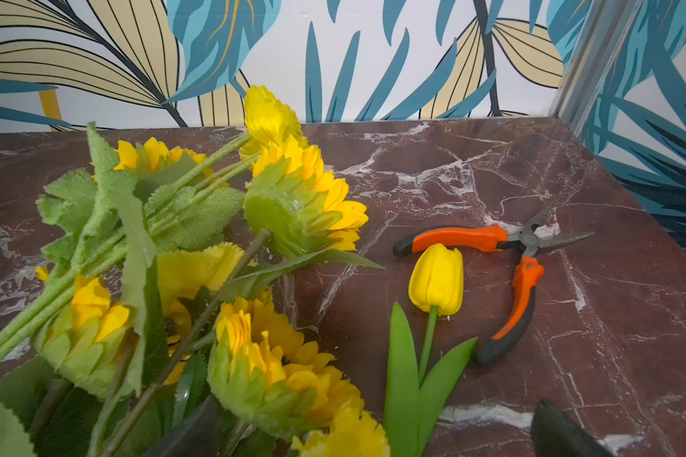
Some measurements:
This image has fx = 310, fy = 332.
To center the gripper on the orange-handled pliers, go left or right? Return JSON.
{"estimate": "right"}
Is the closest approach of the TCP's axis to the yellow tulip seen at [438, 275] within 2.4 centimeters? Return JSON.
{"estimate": false}
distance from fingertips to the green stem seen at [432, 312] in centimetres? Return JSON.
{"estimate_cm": 11.5}
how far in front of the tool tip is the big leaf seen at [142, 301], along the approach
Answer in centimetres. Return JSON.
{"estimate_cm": 4.9}
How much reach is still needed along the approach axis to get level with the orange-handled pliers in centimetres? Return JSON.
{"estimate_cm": 16.1}
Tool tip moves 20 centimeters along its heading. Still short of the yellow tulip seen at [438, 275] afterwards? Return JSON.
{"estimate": false}
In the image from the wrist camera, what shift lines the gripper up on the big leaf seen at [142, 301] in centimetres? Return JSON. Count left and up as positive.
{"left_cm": 10.4, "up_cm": 0.2}
